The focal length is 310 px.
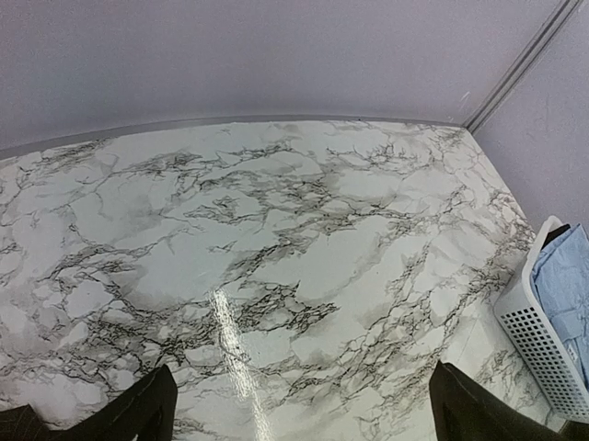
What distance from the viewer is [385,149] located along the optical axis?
54.9cm

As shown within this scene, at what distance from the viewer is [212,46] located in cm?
36.6

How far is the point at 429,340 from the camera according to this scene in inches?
14.62

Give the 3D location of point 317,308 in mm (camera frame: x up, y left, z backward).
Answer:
(-96, -20, -355)

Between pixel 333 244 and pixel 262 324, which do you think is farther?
pixel 333 244

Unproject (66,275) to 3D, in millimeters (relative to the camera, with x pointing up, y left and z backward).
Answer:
(-56, 267, -283)

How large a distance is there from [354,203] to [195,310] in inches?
10.64

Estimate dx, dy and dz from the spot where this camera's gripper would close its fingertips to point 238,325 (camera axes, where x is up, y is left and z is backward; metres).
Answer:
(-0.054, 0.067, -0.227)

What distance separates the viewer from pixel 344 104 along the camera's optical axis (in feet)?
1.825

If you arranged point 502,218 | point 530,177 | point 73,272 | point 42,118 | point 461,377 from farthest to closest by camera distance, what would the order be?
point 530,177
point 502,218
point 42,118
point 73,272
point 461,377

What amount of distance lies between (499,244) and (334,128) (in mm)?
387

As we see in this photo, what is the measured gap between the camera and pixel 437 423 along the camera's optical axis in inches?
3.27

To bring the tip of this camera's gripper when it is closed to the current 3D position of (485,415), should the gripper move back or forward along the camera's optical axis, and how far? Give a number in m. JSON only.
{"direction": "back", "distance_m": 0.035}

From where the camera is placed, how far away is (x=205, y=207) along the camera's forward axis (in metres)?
0.383

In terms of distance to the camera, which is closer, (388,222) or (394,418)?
(394,418)

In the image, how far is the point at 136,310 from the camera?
0.964ft

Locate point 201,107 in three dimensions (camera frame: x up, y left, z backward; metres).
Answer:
(0.190, 0.158, -0.454)

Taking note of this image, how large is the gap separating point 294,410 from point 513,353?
37.7 cm

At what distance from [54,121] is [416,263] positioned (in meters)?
0.589

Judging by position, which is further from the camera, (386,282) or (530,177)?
(530,177)

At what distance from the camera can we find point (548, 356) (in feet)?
1.076

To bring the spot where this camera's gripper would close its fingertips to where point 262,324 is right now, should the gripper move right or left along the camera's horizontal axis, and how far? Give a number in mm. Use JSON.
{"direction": "left", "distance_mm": 42}

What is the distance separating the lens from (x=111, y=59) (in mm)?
318

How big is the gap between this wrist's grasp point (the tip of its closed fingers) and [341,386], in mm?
258

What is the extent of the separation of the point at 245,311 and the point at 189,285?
0.227ft

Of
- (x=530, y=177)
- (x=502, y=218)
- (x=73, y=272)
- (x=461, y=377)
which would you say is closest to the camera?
(x=461, y=377)

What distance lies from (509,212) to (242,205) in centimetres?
57.1
